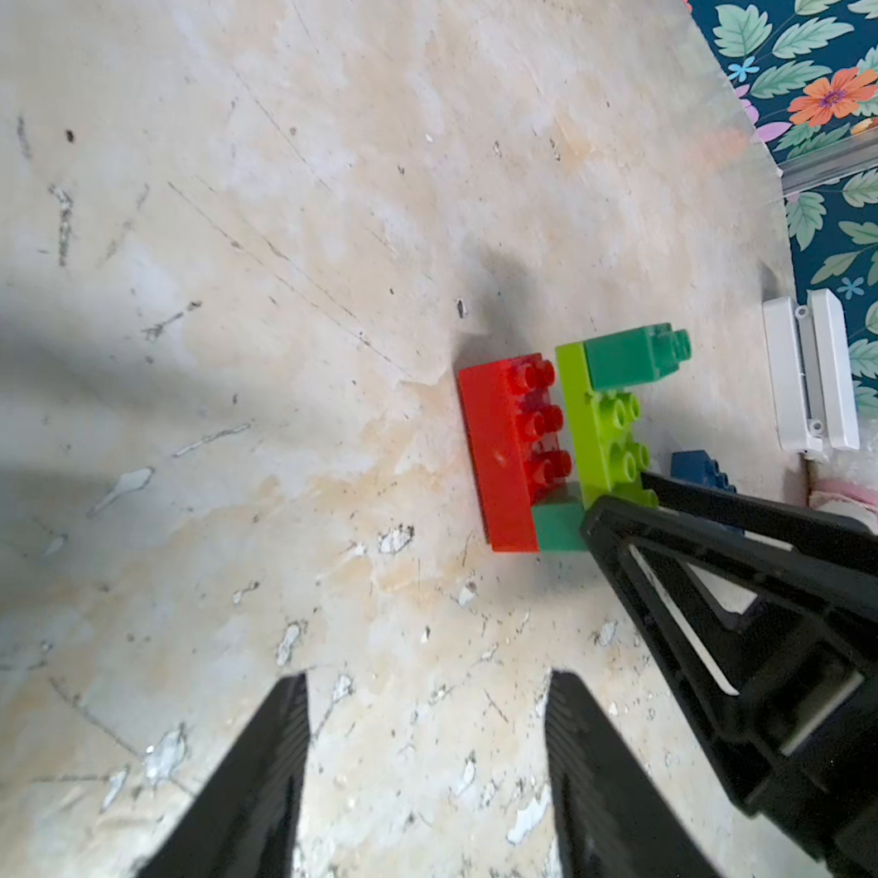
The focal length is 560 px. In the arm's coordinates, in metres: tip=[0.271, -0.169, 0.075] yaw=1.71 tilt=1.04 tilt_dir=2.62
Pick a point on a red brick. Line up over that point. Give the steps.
Red brick: pixel (507, 455)
Going straight down, the gripper lands at: (252, 658)
Error right in the image ≈ 0.082 m
Error up in the image ≈ 0.054 m
Image right, in the arm's axes = (cos(yaw), sin(yaw)) = (cos(1.71), sin(1.71)) = (-0.139, 0.990)
Image up, in the arm's axes = (-sin(yaw), cos(yaw)) = (-0.990, -0.139)
Move = error right × image right + error up × image up = 0.082 × (-0.139, 0.990) + 0.054 × (-0.990, -0.139) = (-0.065, 0.074) m
New position = tip + move = (0.271, -0.169) + (-0.065, 0.074) = (0.206, -0.095) m
Distance to move = √((-0.065)² + 0.074²) = 0.098 m
Lined up before the move (within 0.02 m)? 0.098 ≥ 0.02, so no
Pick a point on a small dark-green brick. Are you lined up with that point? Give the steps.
Small dark-green brick: pixel (556, 528)
Going straight down, the gripper lands at: (252, 658)
Error right in the image ≈ 0.091 m
Error up in the image ≈ 0.031 m
Image right, in the arm's axes = (cos(yaw), sin(yaw)) = (cos(1.71), sin(1.71)) = (-0.139, 0.990)
Image up, in the arm's axes = (-sin(yaw), cos(yaw)) = (-0.990, -0.139)
Move = error right × image right + error up × image up = 0.091 × (-0.139, 0.990) + 0.031 × (-0.990, -0.139) = (-0.043, 0.086) m
New position = tip + move = (0.271, -0.169) + (-0.043, 0.086) = (0.228, -0.083) m
Distance to move = √((-0.043)² + 0.086²) = 0.096 m
Lined up (within 0.02 m)? 0.096 ≥ 0.02, so no
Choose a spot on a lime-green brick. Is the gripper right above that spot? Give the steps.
Lime-green brick: pixel (607, 436)
Going straight down, the gripper lands at: (252, 658)
Error right in the image ≈ 0.085 m
Error up in the image ≈ 0.056 m
Image right, in the arm's axes = (cos(yaw), sin(yaw)) = (cos(1.71), sin(1.71)) = (-0.139, 0.990)
Image up, in the arm's axes = (-sin(yaw), cos(yaw)) = (-0.990, -0.139)
Move = error right × image right + error up × image up = 0.085 × (-0.139, 0.990) + 0.056 × (-0.990, -0.139) = (-0.067, 0.076) m
New position = tip + move = (0.271, -0.169) + (-0.067, 0.076) = (0.204, -0.093) m
Distance to move = √((-0.067)² + 0.076²) = 0.101 m
Lined up (within 0.02 m)? 0.101 ≥ 0.02, so no
